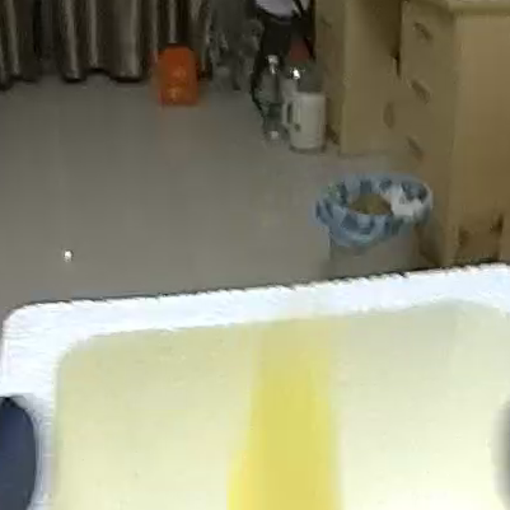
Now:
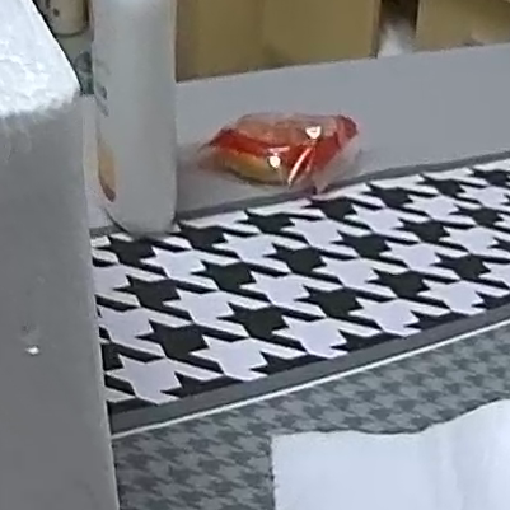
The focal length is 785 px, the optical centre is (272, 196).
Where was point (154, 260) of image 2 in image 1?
out of view
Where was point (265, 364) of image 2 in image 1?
out of view
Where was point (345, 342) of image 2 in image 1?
out of view
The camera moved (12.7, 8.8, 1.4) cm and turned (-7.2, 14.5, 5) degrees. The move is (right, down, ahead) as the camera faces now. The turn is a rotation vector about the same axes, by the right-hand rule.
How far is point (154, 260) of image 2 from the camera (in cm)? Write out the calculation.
Match in image 1: out of view, so can't triangulate
Estimated depth ~ 36.5 cm
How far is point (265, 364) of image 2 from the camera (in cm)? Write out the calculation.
Match in image 1: out of view, so can't triangulate
Estimated depth ~ 30.8 cm
